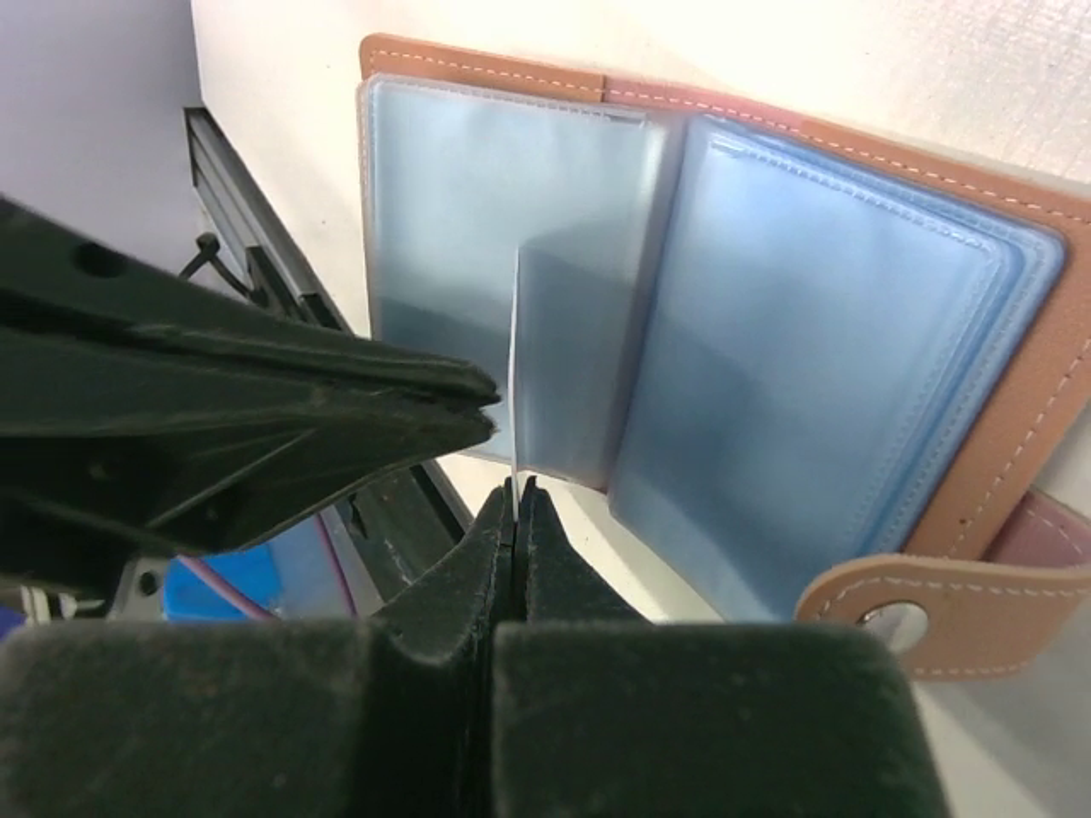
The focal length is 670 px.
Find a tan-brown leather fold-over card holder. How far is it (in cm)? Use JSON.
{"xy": [796, 333], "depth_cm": 11.5}
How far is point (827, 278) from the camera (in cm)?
10.8
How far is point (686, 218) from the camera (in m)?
0.128
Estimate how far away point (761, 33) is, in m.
0.120
